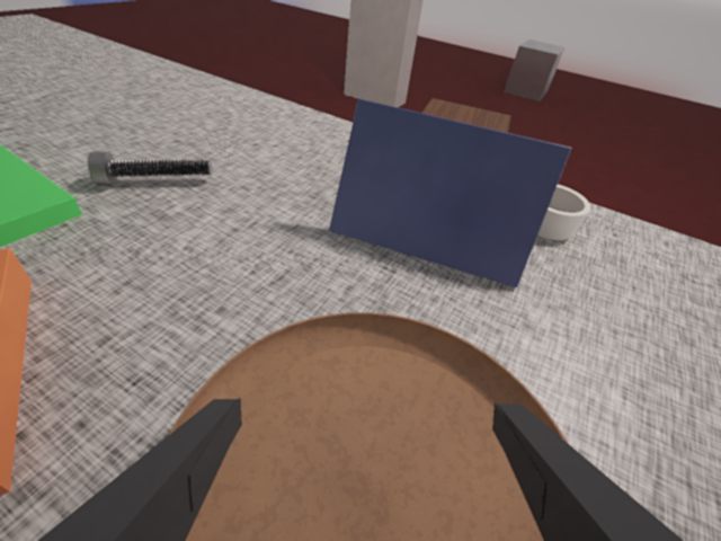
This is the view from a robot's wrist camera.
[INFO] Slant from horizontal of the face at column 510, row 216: 64°
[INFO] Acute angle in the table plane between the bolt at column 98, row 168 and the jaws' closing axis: 13°
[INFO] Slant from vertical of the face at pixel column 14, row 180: 90°
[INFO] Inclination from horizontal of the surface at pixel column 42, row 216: 89°
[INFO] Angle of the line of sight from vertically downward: 48°
